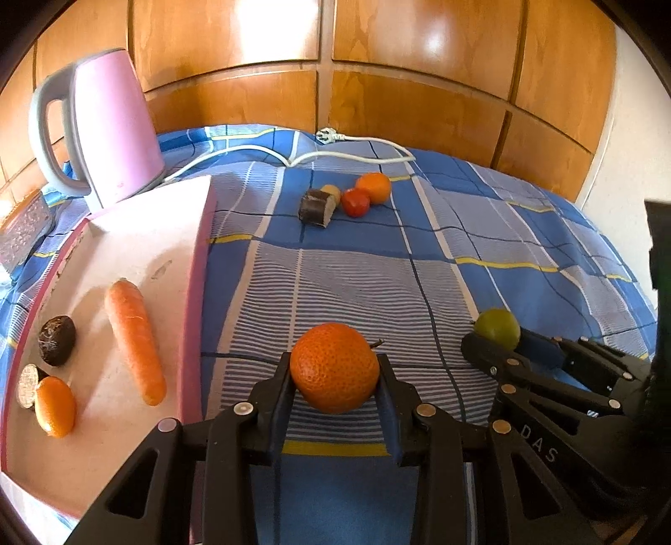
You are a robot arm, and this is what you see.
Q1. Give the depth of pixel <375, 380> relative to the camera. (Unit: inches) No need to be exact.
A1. Close to 4 inches.

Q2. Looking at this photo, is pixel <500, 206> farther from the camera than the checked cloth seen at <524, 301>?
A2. yes

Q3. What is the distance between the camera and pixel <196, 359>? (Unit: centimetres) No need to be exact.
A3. It's about 12 centimetres away.

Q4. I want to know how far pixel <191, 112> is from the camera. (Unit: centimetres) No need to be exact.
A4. That's 35 centimetres.

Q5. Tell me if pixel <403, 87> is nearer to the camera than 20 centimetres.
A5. no

